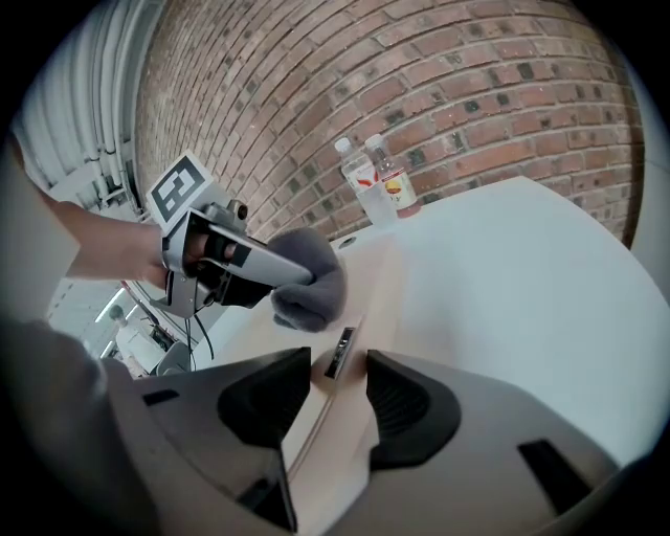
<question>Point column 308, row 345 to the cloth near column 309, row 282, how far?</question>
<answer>About 2.3 inches, straight-line.</answer>
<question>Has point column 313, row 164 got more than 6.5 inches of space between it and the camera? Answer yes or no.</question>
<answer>yes</answer>
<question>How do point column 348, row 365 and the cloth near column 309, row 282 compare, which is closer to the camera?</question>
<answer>The closer one is point column 348, row 365.</answer>
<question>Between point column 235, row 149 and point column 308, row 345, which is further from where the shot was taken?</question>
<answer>Point column 235, row 149 is deeper.</answer>
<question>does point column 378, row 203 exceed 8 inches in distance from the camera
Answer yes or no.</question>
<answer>yes</answer>
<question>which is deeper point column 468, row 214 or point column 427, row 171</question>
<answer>Point column 427, row 171 is further away.</answer>
